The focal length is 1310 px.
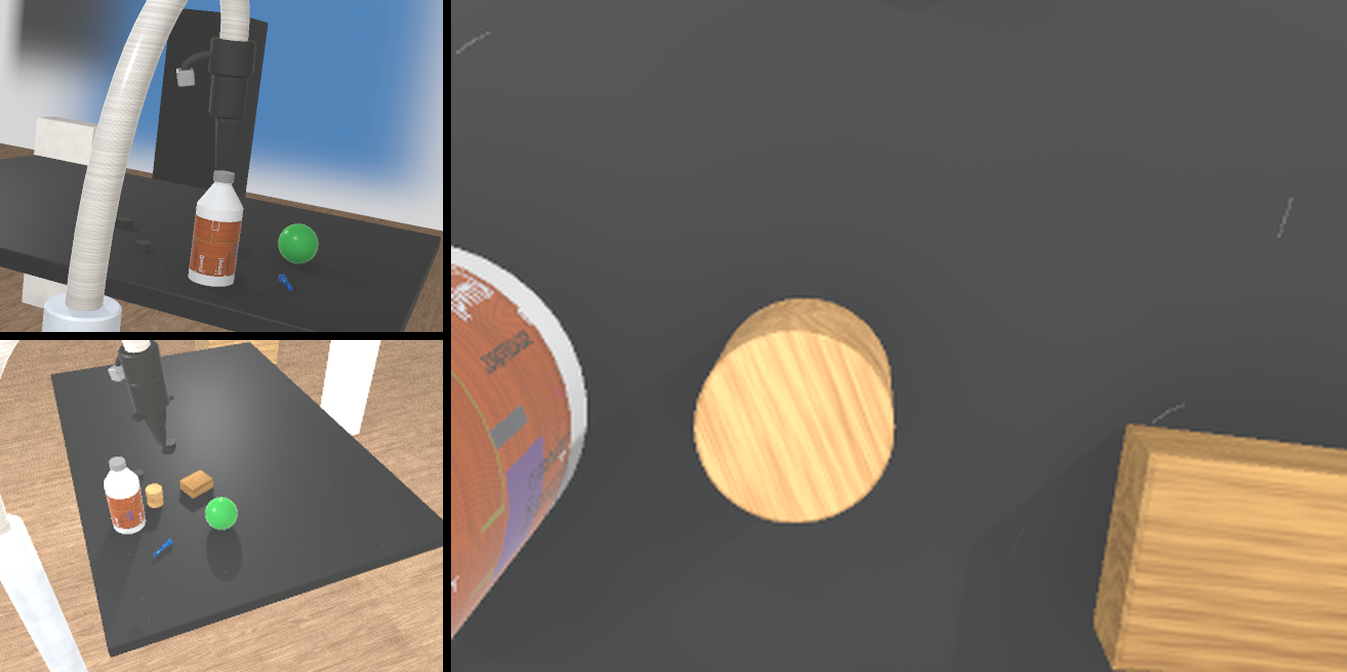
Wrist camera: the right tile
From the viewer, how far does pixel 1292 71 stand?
0.27 meters

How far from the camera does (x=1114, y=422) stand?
11.12 inches

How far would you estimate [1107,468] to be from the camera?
28.4 centimetres

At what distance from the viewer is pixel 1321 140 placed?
0.27m

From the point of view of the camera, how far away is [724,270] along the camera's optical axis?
10.81 inches

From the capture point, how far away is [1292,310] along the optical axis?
0.28 metres

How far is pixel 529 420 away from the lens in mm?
235

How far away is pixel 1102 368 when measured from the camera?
11.03 inches

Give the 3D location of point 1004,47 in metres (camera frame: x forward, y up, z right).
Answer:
(0.268, 0.059, 0.022)

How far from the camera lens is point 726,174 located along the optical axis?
271 millimetres
